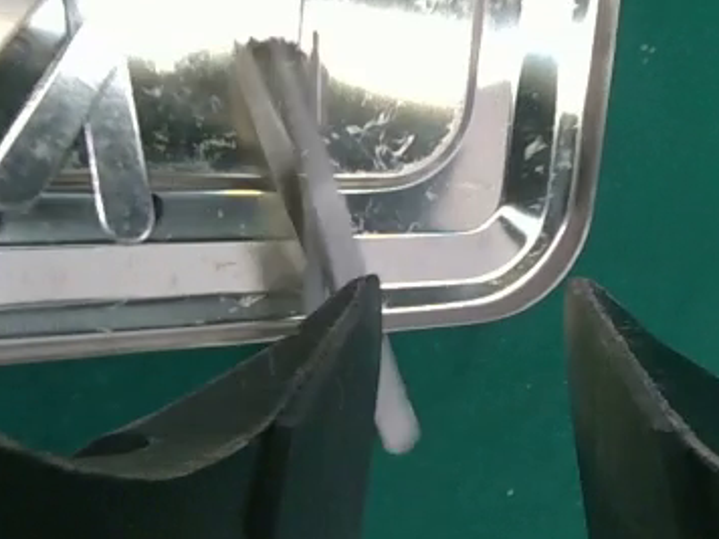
Distance of point x=281, y=39 from camera < 3.6 inches?
No.

Camera-to-point x=330, y=142 range? (in inches) Digits only.
7.9

Can you measure point x=59, y=231 to point x=67, y=1? (in inches) Digits only.
2.0

distance from camera to point x=542, y=11? (in inches) Digits only.
8.3

Tell me how far into the scene point x=71, y=315 sits, measured from the camera. (in inches) Digits only.
7.5

Estimate the camera's range to point x=67, y=1. (in inches) Digits only.
6.8

